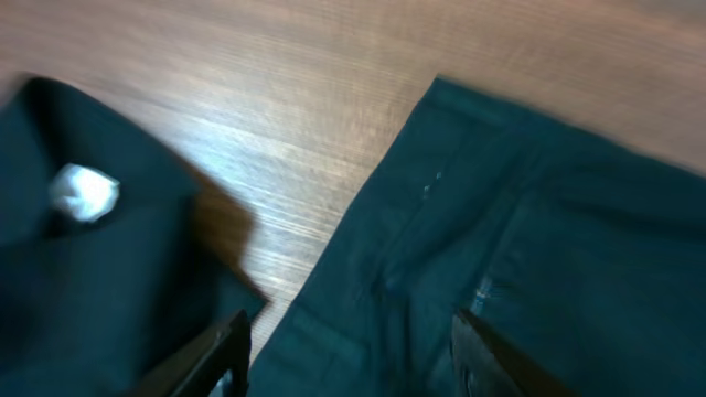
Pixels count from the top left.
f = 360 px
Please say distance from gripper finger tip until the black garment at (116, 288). about 13.6 centimeters
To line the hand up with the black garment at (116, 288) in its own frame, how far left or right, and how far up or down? left: 11.3 centimeters and down: 4.1 centimeters
